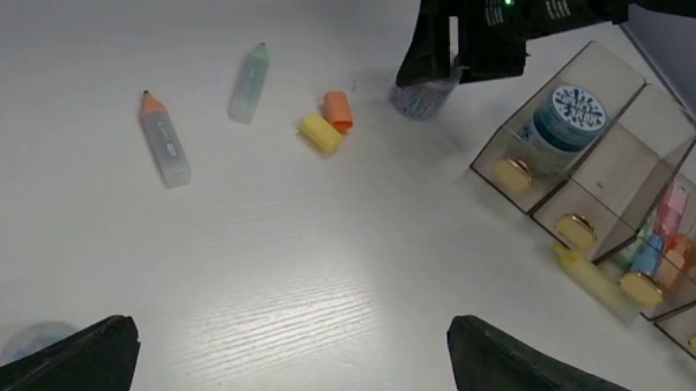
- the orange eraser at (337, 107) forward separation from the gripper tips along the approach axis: 36.8 cm
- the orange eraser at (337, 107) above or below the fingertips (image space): Above
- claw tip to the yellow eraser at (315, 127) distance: 38.4 cm
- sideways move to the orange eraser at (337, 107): Right: 3.2 cm
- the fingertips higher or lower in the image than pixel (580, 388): Higher
